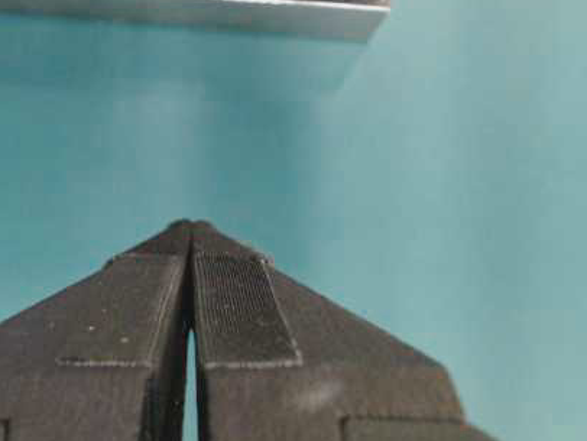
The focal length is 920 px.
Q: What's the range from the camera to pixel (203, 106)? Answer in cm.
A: 24.5 centimeters
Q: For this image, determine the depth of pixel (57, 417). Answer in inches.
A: 3.0 inches
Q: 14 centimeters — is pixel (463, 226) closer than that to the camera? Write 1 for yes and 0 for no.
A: 0
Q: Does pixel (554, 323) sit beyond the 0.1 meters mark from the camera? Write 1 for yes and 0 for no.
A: 1
